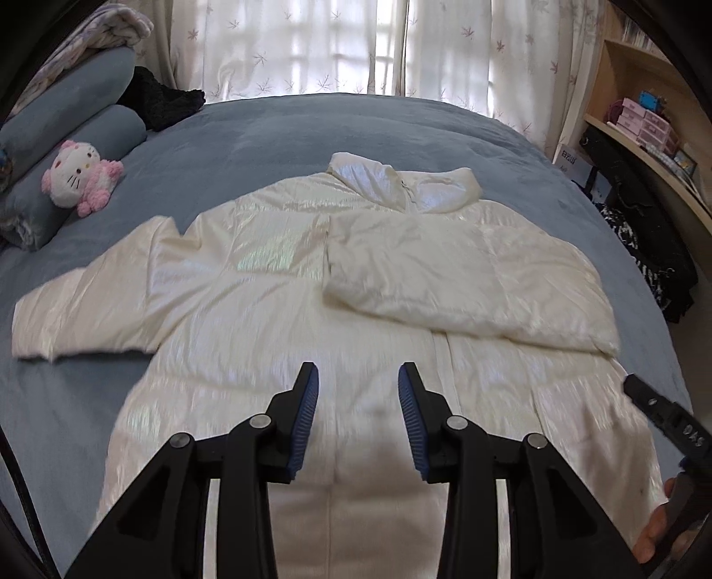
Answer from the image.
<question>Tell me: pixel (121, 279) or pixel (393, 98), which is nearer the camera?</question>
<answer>Pixel (121, 279)</answer>
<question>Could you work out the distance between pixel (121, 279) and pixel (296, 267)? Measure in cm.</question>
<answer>About 20.0cm</answer>
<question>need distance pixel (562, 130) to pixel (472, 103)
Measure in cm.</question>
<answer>About 44.4cm</answer>
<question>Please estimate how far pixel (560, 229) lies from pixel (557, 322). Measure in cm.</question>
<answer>About 31.2cm</answer>
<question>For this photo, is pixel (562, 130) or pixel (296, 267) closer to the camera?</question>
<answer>Pixel (296, 267)</answer>
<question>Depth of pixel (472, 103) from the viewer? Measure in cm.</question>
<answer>About 90.1cm</answer>
